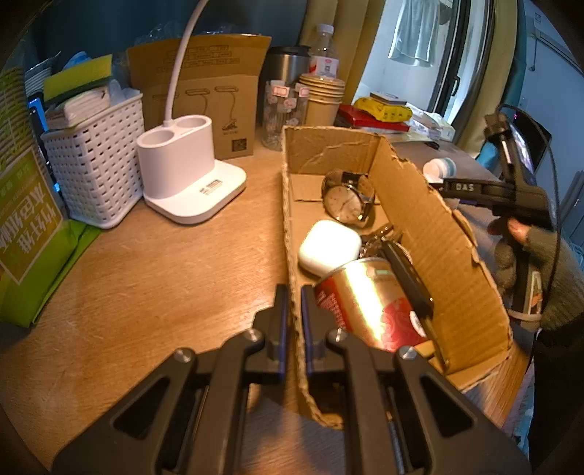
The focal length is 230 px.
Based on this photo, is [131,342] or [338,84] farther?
[338,84]

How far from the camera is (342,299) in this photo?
0.107 metres

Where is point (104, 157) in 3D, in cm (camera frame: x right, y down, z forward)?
(-16.8, -7.2, 14.2)

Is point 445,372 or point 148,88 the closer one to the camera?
point 445,372

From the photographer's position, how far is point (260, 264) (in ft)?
0.594

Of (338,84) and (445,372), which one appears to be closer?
(445,372)

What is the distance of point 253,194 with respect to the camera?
0.243 meters

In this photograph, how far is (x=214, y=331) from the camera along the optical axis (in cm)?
13.7

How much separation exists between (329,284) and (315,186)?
0.554 ft

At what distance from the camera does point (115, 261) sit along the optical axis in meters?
0.157

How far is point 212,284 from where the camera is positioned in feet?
0.531

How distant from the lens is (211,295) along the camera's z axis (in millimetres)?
156

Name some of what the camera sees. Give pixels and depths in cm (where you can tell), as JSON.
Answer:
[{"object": "green bag", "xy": [26, 227]}, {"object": "torn cardboard box", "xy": [292, 219]}, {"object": "wristwatch", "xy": [347, 201], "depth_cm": 20.6}, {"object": "black key fob", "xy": [405, 270], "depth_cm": 14.6}, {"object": "white basket", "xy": [95, 157]}, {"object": "red-and-silver can", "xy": [369, 303], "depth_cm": 9.9}]

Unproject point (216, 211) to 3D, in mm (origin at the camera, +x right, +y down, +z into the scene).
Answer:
(-73, -25, 212)

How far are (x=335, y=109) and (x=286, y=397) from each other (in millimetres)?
378

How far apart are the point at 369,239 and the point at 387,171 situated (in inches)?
3.65

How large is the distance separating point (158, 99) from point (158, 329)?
0.239m

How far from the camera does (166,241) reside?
0.183m
